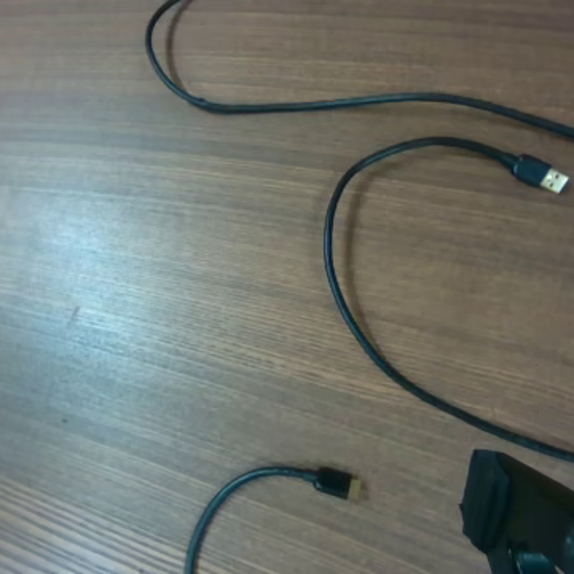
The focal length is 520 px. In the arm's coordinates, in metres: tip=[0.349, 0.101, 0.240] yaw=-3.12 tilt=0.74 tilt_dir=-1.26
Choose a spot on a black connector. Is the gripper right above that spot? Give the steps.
Black connector: pixel (531, 169)
Going straight down, the gripper lands at: (327, 446)
Offset right in the picture ≈ 0.139 m
Offset up in the picture ≈ 0.173 m
Picture right, in the arm's axes = (cos(yaw), sin(yaw)) = (cos(-3.12), sin(-3.12)) = (-1.000, -0.022)
Picture up, in the arm's axes = (-sin(yaw), cos(yaw)) = (0.022, -1.000)
Move = offset right × picture right + offset up × picture up = 0.139 × (-1.000, -0.022) + 0.173 × (0.022, -1.000) = (-0.135, -0.176) m
New position = tip + move = (0.349, 0.101) + (-0.135, -0.176) = (0.214, -0.075) m
Length of the move = √((-0.135)² + (-0.176)²) = 0.222 m
Lined up (within 0.02 m)? 0.222 ≥ 0.02, so no
